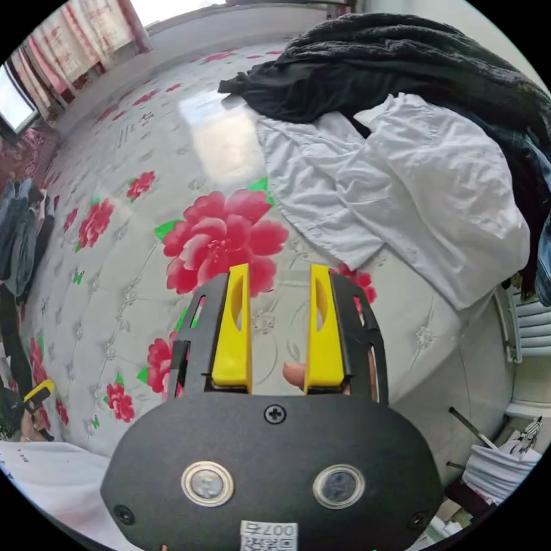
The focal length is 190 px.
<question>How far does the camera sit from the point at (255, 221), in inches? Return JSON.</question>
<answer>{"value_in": 14.1}</answer>
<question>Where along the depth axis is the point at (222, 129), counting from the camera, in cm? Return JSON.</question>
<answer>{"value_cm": 45.1}</answer>
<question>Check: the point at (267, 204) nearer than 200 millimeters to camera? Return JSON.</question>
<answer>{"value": false}</answer>
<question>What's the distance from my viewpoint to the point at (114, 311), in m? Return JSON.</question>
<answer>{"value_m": 0.334}</answer>
